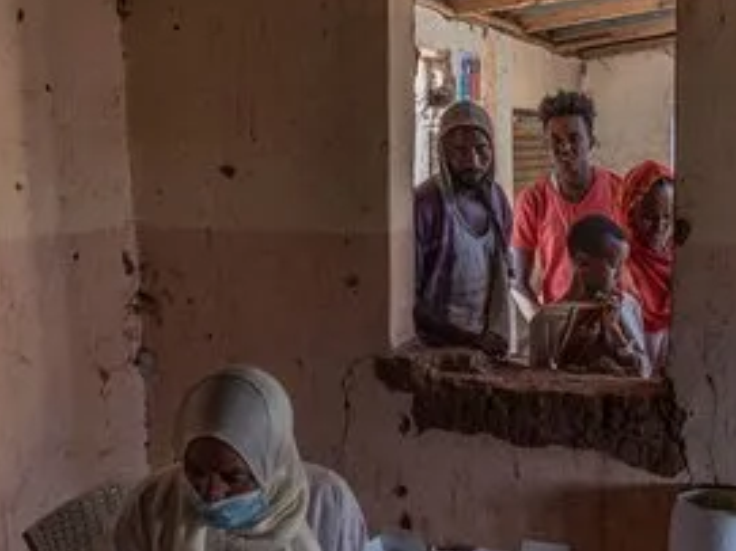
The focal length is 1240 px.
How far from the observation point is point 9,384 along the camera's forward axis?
2873mm

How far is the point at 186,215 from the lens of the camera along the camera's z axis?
10.8ft

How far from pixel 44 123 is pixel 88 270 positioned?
1.20 feet

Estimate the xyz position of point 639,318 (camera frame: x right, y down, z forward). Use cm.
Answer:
(78, 12, 353)

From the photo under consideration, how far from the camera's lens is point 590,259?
3670mm

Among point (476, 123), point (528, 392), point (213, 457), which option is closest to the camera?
point (213, 457)

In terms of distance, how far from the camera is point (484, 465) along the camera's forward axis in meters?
3.10

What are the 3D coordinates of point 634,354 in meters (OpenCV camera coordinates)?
(0.72, 0.21, 3.31)

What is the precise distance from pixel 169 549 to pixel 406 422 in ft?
4.01

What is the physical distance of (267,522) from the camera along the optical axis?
2013 millimetres

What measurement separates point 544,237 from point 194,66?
1.58 meters

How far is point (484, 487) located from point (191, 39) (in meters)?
1.32

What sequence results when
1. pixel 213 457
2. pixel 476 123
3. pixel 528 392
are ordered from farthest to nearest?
pixel 476 123, pixel 528 392, pixel 213 457

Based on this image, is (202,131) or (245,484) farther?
(202,131)

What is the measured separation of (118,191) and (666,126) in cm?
638

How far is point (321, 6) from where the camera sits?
3087mm

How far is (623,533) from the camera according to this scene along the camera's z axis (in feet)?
9.84

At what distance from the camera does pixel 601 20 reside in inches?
264

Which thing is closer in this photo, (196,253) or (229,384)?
(229,384)

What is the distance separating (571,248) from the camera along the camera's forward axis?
12.3 ft

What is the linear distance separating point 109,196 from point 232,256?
33 centimetres

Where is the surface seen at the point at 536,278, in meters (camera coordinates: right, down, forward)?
(0.59, 0.01, 4.34)
